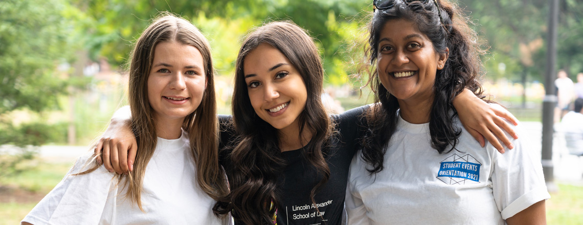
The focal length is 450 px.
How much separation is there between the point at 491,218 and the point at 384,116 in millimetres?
761

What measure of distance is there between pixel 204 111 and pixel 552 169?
265 inches

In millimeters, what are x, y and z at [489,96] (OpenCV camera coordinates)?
(1093, -89, 2490)

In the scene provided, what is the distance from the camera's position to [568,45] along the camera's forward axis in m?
11.6

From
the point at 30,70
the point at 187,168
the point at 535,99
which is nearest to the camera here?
the point at 187,168

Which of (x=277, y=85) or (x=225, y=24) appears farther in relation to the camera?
(x=225, y=24)

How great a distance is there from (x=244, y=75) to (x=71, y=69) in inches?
340

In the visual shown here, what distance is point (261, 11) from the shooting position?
6770 mm

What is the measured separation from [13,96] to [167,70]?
21.7ft

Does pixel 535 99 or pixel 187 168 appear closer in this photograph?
pixel 187 168

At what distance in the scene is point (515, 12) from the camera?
411 inches

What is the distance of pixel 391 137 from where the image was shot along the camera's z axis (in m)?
2.49

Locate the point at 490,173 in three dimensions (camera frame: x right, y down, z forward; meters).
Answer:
(0.96, 0.29, 2.16)

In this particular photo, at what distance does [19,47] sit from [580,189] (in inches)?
386

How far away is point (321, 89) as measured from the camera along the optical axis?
2695 mm

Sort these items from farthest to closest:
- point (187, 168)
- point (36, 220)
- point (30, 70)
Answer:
point (30, 70) → point (187, 168) → point (36, 220)

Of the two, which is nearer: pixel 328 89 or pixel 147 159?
pixel 147 159

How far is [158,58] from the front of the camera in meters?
2.35

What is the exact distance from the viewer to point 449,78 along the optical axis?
94.6 inches

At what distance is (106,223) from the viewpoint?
219 cm

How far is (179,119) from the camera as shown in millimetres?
2518

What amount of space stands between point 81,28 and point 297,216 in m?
8.26

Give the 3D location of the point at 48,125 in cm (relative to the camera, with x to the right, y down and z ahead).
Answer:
(-434, 23, 805)
